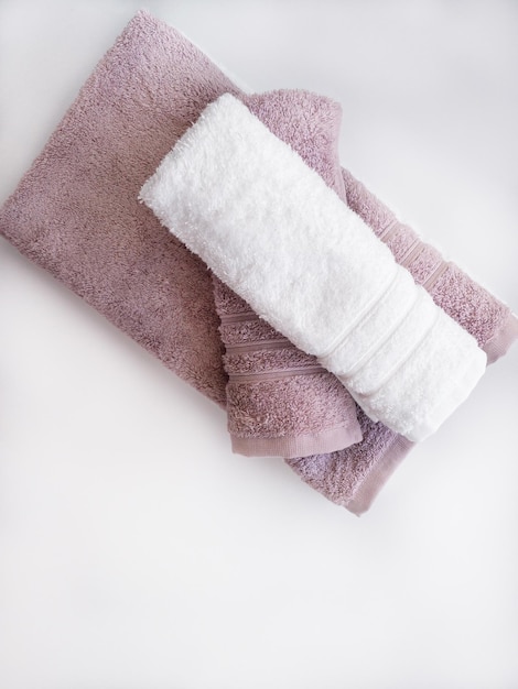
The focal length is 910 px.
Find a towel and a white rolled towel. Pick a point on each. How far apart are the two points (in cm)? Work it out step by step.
Towel: pixel (260, 351), depth ~ 92.4 cm
White rolled towel: pixel (312, 270), depth ~ 88.2 cm
Offset across the image ~ 9.4 cm
Depth offset = 92.4 - 88.2 = 4.2 cm
Distance = sqrt(offset across the image**2 + depth offset**2) = sqrt(9.4**2 + 4.2**2) = 10.3 cm
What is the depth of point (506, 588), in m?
1.05
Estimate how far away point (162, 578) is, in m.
1.03
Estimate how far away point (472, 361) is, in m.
0.90
